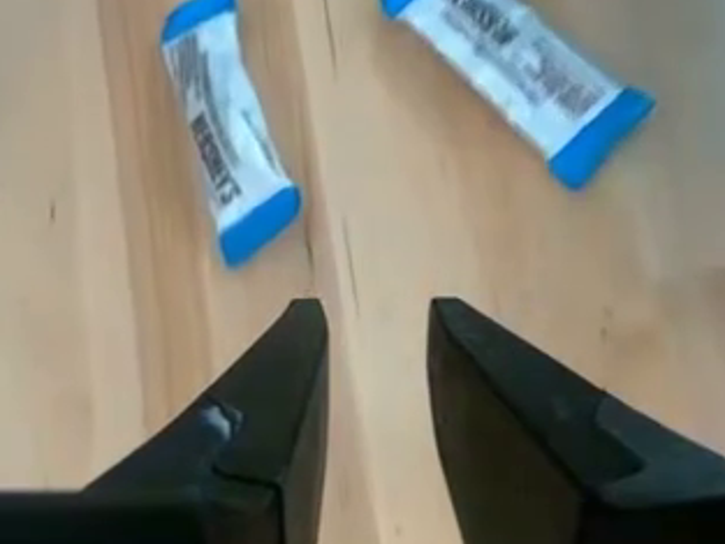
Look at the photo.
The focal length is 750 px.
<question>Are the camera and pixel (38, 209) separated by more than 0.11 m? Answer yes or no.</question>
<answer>yes</answer>
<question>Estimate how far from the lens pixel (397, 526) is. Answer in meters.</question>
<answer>Somewhere near 0.225 m.</answer>
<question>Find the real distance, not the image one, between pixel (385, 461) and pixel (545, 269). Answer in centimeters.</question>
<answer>Estimated: 7.4 cm.</answer>
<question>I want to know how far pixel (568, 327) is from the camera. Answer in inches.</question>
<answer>8.9 in.</answer>
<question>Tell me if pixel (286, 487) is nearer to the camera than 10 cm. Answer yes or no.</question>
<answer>yes</answer>
